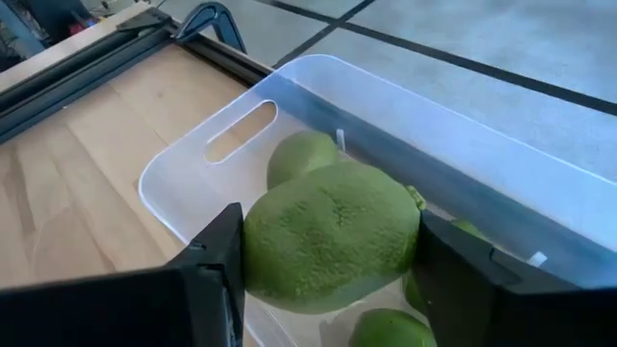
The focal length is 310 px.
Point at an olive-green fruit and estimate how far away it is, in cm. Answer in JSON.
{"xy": [307, 150], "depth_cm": 19.5}
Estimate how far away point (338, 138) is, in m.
0.243
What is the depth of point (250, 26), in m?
2.036
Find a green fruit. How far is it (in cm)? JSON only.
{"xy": [333, 223], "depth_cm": 8.8}
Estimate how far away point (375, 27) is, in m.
1.759
